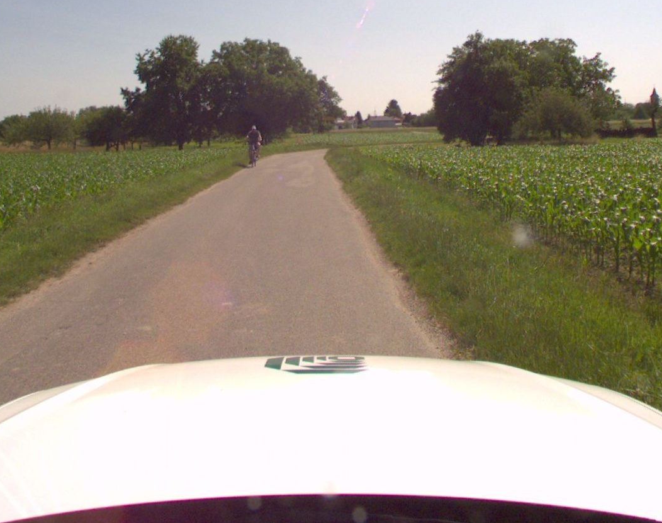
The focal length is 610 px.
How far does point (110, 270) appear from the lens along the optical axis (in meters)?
7.27

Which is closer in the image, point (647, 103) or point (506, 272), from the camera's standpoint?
point (506, 272)

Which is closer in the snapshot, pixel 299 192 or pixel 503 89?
pixel 299 192

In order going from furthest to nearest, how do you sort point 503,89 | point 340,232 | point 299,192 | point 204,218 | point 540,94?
point 503,89
point 540,94
point 299,192
point 204,218
point 340,232

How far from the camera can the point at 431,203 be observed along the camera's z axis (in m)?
11.1

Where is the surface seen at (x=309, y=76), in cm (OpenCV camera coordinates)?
(-255, -2045, 6675)

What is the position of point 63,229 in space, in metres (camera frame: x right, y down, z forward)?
(-3.71, -0.42, 8.38)

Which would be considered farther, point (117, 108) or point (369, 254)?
point (117, 108)

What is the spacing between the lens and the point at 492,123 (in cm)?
5132

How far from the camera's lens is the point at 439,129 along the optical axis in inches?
2134

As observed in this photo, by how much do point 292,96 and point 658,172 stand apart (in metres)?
48.0

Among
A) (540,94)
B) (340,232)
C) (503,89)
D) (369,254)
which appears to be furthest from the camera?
(503,89)

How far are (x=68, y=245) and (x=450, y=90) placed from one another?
4861cm

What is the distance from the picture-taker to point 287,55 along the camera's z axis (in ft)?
222

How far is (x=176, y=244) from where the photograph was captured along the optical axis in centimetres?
866

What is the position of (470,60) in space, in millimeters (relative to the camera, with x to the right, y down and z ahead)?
(12235, -17247, 52018)

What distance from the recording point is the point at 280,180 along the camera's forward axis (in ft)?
60.4

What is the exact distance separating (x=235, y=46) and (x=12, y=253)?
2535 inches

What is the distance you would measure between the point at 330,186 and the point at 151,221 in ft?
22.0

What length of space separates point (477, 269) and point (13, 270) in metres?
4.91

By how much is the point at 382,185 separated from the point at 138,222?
577cm

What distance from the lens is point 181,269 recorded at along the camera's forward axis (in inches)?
277

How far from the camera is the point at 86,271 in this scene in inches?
286
